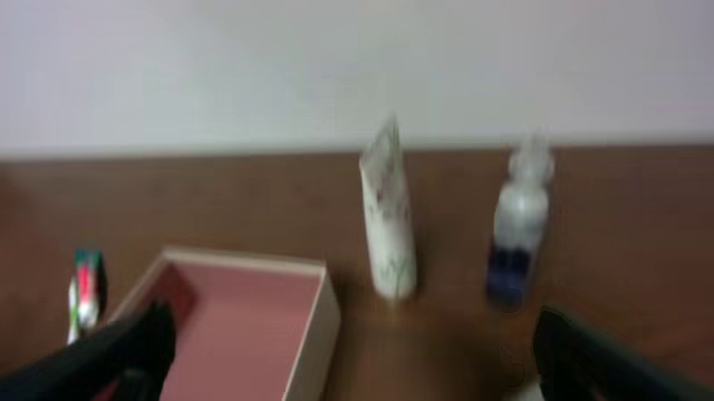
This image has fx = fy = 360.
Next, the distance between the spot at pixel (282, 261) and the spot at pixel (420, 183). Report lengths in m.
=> 0.230 metres.
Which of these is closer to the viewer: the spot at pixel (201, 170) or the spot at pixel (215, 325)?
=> The spot at pixel (215, 325).
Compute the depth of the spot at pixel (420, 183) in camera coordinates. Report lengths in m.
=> 0.543 metres.
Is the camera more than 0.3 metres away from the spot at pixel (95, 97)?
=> Yep.
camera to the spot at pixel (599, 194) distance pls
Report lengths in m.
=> 0.474 metres.
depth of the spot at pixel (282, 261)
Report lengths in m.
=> 0.471 metres.
